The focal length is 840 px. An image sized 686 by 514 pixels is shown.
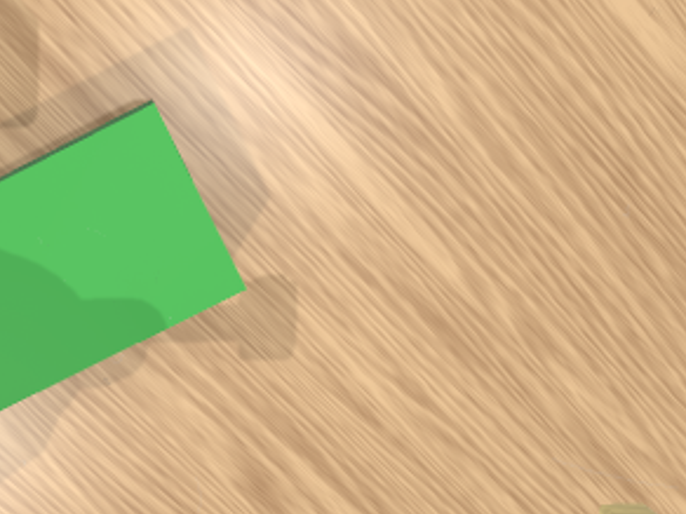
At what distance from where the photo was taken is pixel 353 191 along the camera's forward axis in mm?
273

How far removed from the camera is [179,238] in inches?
8.83

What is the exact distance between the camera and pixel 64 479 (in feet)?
0.89

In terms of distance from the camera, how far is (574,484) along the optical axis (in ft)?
1.03

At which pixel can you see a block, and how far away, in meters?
(71, 257), 0.218 meters
